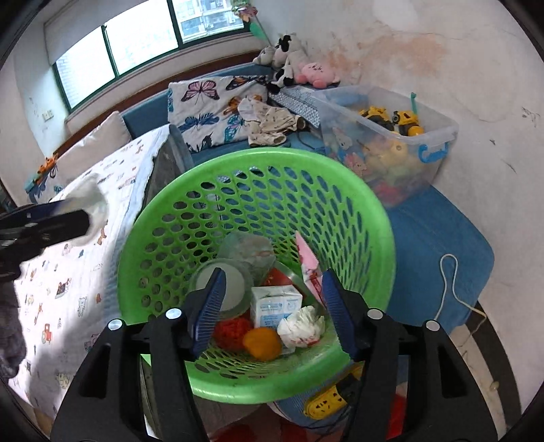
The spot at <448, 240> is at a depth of 422 mm.
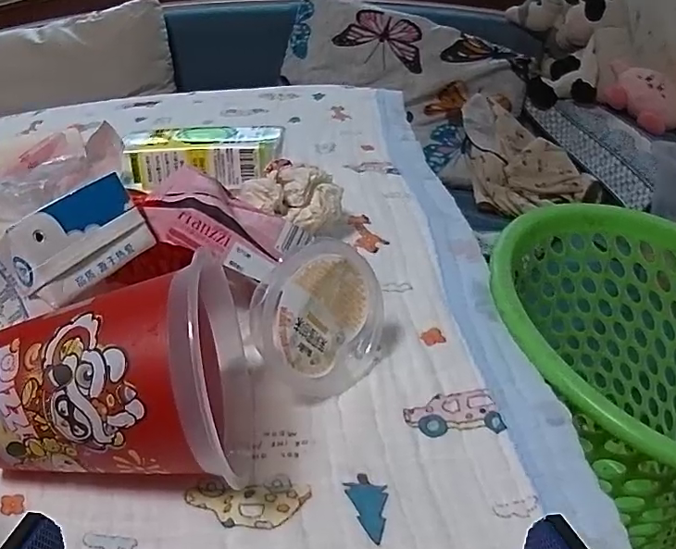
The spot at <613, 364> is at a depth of 482 mm.
